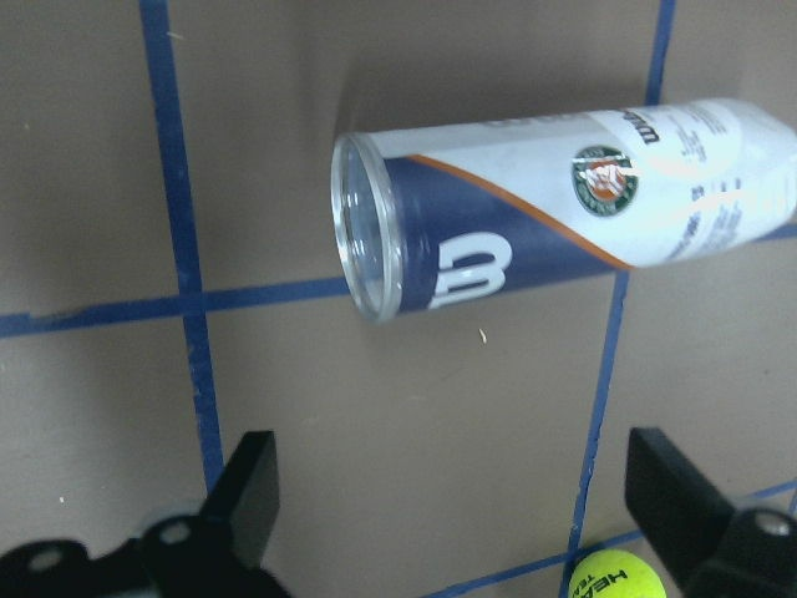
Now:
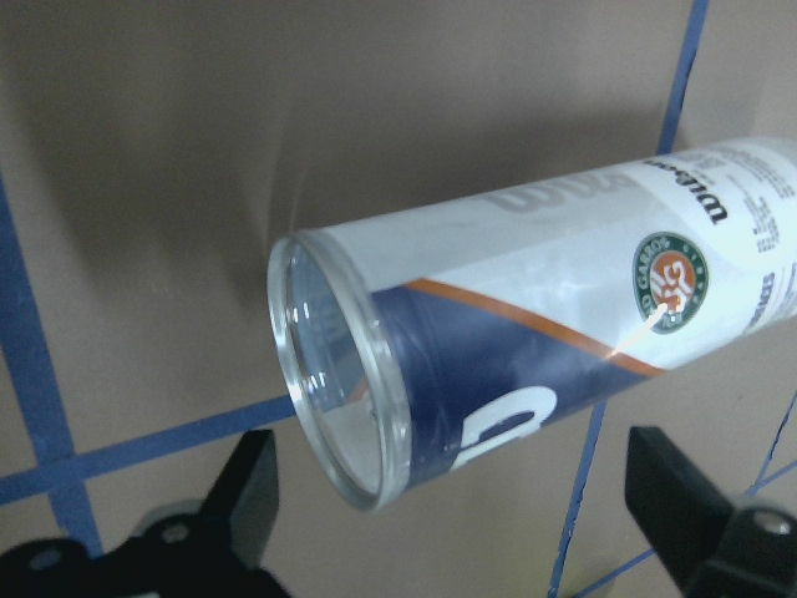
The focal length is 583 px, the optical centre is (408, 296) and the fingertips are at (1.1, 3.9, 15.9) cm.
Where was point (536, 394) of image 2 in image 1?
[494, 240]
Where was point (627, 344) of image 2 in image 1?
[566, 218]
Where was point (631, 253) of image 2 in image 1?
[572, 155]
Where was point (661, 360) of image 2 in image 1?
[602, 242]
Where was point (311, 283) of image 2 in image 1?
[360, 176]
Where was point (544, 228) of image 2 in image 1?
[508, 135]
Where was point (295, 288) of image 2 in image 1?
[349, 180]
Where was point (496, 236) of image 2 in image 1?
[474, 138]
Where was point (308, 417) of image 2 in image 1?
[349, 271]
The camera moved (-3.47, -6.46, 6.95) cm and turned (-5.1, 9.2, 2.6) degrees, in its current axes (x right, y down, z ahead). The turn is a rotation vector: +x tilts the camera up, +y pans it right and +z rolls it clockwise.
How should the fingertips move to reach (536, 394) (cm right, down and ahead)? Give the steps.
In image 1: (494, 240)
Lens distortion: small
Corrected for the turn = (494, 240) rotated by (5.1, -9.2, -2.6) degrees = (396, 186)
Disparity in y = 186 - 394 = -208 px
Pixels from centre = 186 - 296 = -110 px
Depth = (focal length · move down - pixels from centre · move ahead) / disparity = (583 · (-6.46) - (-110) · 6.95) / (-208) = (-3766.18 - (-764.5)) / (-208) = -3001.68 / (-208) = 14.4 cm
Right of the camera = (x - centre x) · depth / focal length = (536 - 408) · 14.4 / 583 = 3.2 cm
Down from the camera = (y - centre y) · depth / focal length = (394 - 296) · 14.4 / 583 = 2.4 cm
From the fingertips = (right, down, depth) - fingertips = (3.2, 2.4, 14.4) - (1.1, 3.9, 15.9) = (2.1, -1.5, -1.5) cm
Would the fingertips close on that exact spot? maybe
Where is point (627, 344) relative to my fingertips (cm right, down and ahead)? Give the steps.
In image 1: (566, 218)
Lens distortion: small
Corrected for the turn = (566, 218) rotated by (5.1, -9.2, -2.6) degrees = (466, 162)
Disparity in y = 162 - 344 = -182 px
Pixels from centre = 162 - 296 = -134 px
Depth = (focal length · move down - pixels from centre · move ahead) / disparity = (583 · (-6.46) - (-134) · 6.95) / (-182) = (-3766.18 - (-931.3)) / (-182) = -2834.88 / (-182) = 15.6 cm
Right of the camera = (x - centre x) · depth / focal length = (627 - 408) · 15.6 / 583 = 5.9 cm
Down from the camera = (y - centre y) · depth / focal length = (344 - 296) · 15.6 / 583 = 1.3 cm
From the fingertips = (right, down, depth) - fingertips = (5.9, 1.3, 15.6) - (1.1, 3.9, 15.9) = (4.8, -2.6, -0.3) cm
Would the fingertips close on that exact spot? no
